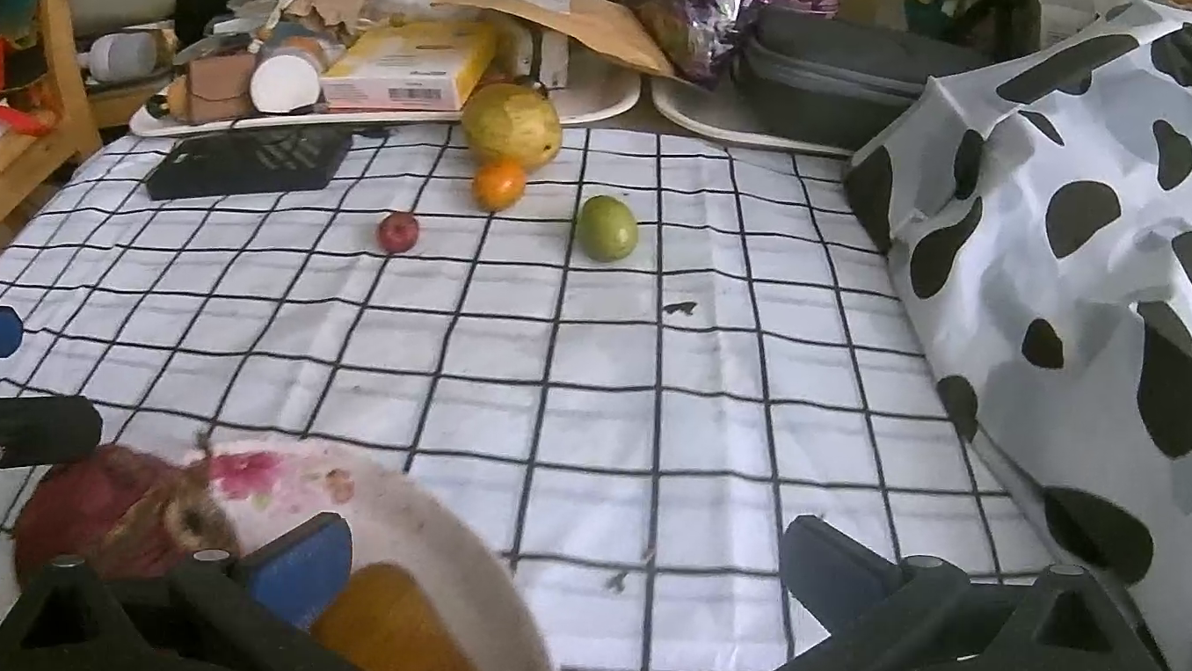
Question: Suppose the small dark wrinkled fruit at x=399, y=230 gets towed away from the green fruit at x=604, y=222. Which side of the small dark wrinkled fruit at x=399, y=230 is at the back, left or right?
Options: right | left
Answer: right

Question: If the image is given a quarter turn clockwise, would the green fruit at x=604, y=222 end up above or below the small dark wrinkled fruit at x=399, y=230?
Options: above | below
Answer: below

